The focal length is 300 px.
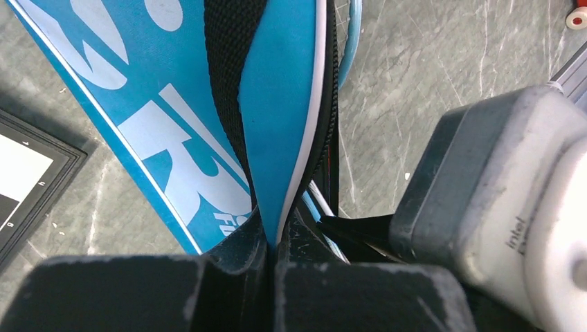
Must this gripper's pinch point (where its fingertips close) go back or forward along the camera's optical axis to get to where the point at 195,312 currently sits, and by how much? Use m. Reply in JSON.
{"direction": "back", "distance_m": 0.116}

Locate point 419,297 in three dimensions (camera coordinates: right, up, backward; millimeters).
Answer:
(14, -14, -32)

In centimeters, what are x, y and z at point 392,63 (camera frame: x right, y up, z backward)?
(10.8, 11.3, -32.2)

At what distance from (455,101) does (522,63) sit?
13.3 cm

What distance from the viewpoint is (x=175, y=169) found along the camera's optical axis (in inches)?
9.12

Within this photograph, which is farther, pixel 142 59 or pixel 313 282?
pixel 142 59

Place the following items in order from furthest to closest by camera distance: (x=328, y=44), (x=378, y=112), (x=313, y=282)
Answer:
(x=378, y=112) → (x=328, y=44) → (x=313, y=282)

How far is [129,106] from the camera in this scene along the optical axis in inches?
8.39

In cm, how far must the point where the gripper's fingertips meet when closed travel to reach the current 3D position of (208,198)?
11.5

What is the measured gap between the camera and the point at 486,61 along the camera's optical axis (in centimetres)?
37.9

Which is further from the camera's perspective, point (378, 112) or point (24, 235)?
point (378, 112)

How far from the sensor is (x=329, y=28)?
0.078 meters

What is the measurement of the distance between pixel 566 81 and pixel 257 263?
1.976 ft

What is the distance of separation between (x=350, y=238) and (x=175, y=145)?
147 mm

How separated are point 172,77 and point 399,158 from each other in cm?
26.8

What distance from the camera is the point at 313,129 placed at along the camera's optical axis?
8.4cm

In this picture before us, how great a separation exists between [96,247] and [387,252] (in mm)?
240

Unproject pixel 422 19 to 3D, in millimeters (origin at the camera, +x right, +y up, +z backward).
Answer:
(142, 162, -323)

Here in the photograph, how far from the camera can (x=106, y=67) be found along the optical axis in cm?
20.3

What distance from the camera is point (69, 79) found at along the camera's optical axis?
0.205m

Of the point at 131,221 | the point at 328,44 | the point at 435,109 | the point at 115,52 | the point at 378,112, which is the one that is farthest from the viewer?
the point at 435,109

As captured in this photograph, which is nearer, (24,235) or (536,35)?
(24,235)

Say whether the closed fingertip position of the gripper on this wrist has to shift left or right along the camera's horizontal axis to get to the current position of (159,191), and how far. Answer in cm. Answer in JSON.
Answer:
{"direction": "left", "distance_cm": 9.9}

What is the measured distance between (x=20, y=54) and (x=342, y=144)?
0.899 feet

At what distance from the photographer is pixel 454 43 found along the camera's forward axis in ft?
1.147

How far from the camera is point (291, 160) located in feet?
0.290

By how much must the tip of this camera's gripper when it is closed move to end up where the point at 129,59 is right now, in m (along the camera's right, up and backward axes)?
(-0.106, 0.092, -0.055)
